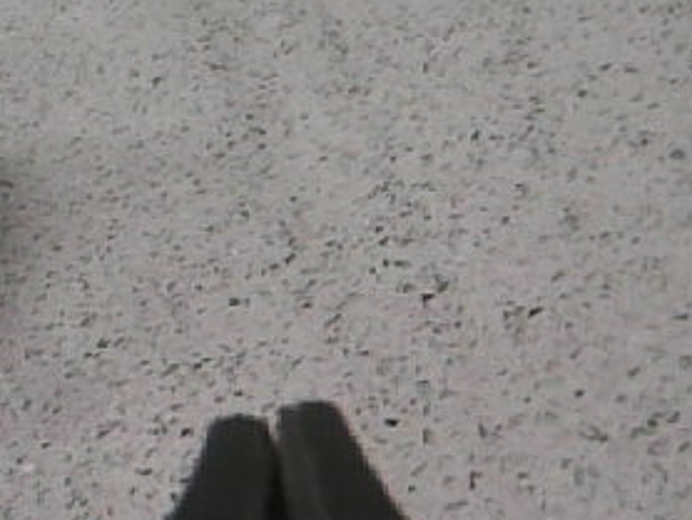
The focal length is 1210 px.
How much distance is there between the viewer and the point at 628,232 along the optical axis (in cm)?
24.3

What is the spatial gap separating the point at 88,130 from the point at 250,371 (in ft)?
0.39

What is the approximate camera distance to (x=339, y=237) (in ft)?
0.89

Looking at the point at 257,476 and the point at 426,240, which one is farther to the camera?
the point at 426,240

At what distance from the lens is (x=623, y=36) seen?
0.29 meters

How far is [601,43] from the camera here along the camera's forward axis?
0.940ft

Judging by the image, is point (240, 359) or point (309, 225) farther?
point (309, 225)

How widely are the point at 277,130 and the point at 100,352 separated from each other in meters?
0.07

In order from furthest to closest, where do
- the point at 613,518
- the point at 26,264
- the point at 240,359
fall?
the point at 26,264
the point at 240,359
the point at 613,518

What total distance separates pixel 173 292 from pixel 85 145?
0.251 feet

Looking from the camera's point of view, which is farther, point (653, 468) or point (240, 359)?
point (240, 359)

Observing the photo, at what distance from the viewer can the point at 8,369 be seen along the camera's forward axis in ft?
0.92

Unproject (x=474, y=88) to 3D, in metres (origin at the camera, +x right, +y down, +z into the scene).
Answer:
(0.031, -0.041, 0.292)

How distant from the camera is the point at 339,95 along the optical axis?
30.9 centimetres

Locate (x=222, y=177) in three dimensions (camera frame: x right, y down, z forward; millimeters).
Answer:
(-31, -20, 302)

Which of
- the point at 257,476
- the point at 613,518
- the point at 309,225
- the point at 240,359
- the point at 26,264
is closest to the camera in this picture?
the point at 257,476

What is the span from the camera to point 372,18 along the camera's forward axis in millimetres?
329

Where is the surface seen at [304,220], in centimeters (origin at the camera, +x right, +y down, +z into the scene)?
(-0.9, -0.9, 28.0)

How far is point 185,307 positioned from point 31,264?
0.179ft

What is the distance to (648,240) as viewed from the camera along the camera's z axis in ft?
0.79

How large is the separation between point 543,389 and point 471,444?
1.7 centimetres

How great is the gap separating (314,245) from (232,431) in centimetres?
16.6

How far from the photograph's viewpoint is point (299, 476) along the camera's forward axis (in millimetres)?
99
